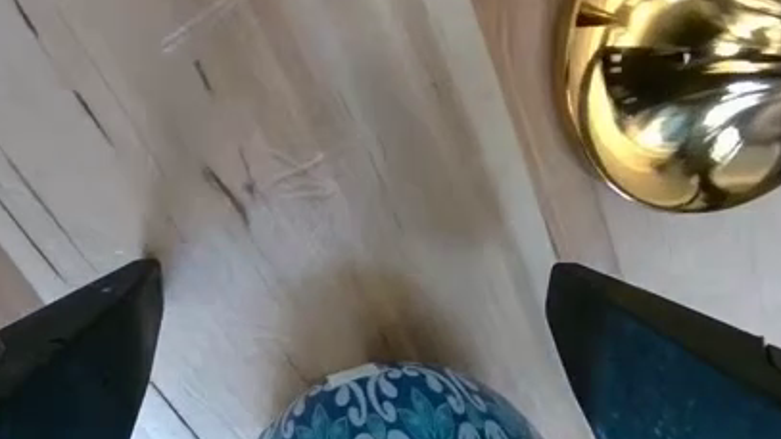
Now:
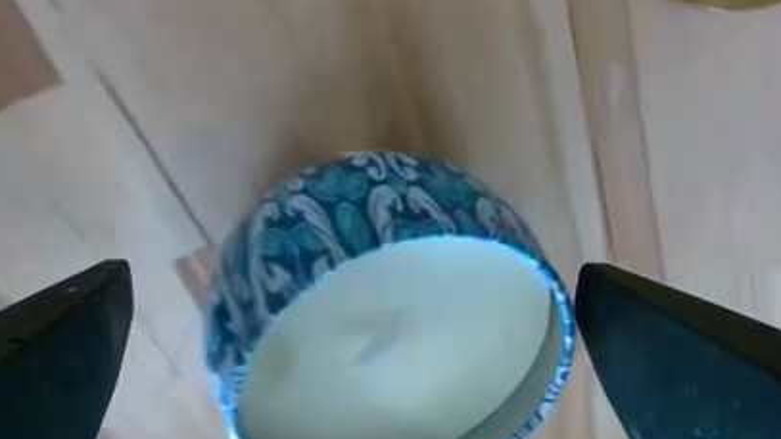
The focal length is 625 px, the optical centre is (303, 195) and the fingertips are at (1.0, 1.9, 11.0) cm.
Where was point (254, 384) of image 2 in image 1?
out of view
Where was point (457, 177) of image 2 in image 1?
[438, 403]
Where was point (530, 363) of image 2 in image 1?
out of view
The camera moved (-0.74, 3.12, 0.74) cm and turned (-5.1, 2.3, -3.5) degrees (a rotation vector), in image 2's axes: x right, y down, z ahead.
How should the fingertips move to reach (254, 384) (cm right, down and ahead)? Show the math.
In image 1: out of view, so can't triangulate
Estimated depth ≈ 9.7 cm
Right of the camera = (x − centre x) × depth / focal length = (254 − 303) × 9.7 / 625 = -0.8 cm
Down from the camera = (y − centre y) × depth / focal length = (384 − 195) × 9.7 / 625 = 2.9 cm
From the fingertips = (right, down, depth) − fingertips = (-0.8, 2.9, 9.7) − (1.0, 1.9, 11.0) = (-1.8, 1.0, -1.3) cm
Would the fingertips close on that exact spot? yes
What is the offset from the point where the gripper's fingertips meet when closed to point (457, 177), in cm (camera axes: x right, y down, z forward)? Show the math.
In image 1: (438, 403)
Lens distortion: small
Without the rotation = (438, 403) rotated by (5.1, -2.3, 3.5) degrees = (398, 348)
Parallax in y = 348 − 177 = 171 px
Pixels from centre = 348 − 195 = 153 px
Depth = (focal length × move down − pixels from centre × move ahead) / parallax = (625 × 3.12 − 153 × 0.74) / 171 = (1950 − 113.22) / 171 = 1836.78 / 171 = 10.7 cm
Right of the camera = (x − centre x) × depth / focal length = (457 − 303) × 10.7 / 625 = 2.6 cm
Down from the camera = (y − centre y) × depth / focal length = (177 − 195) × 10.7 / 625 = -0.3 cm
From the fingertips = (right, down, depth) − fingertips = (2.6, -0.3, 10.7) − (1.0, 1.9, 11.0) = (1.6, -2.2, -0.3) cm
Would the fingertips close on that exact spot? no
